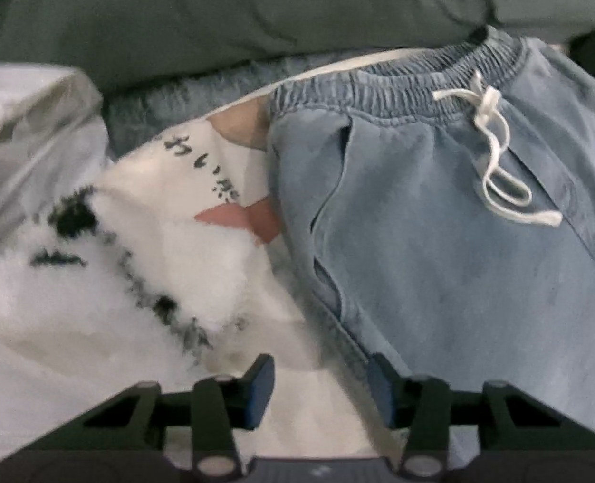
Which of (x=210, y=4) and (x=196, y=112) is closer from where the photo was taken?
(x=210, y=4)

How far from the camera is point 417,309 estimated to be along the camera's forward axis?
7.75 inches

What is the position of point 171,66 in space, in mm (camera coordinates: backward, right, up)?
(-251, -103, 143)

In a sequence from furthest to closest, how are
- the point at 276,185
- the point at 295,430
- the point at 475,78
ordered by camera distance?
the point at 475,78 → the point at 276,185 → the point at 295,430

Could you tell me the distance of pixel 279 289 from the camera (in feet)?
0.629

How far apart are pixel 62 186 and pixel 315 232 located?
0.186 m

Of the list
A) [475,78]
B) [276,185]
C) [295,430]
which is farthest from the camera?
[475,78]

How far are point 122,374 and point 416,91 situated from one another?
0.895 ft

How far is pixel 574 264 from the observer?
218 mm

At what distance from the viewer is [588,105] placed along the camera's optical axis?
0.294 meters

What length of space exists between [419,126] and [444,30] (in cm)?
15.1

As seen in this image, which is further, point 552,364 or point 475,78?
point 475,78

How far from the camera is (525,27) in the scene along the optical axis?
0.304m

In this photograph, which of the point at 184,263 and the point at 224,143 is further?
the point at 224,143

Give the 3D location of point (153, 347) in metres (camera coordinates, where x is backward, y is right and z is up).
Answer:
(-0.137, -0.061, -0.043)

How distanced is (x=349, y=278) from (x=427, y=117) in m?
0.156

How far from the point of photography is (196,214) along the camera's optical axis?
0.683ft

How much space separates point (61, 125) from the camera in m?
0.229

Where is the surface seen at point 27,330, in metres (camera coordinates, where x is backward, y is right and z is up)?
(-0.113, -0.113, -0.033)

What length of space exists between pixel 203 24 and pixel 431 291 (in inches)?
9.67

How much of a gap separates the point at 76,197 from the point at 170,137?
0.077 m

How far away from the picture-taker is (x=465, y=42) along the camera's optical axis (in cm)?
31.8

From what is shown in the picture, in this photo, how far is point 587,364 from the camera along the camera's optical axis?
0.186 m
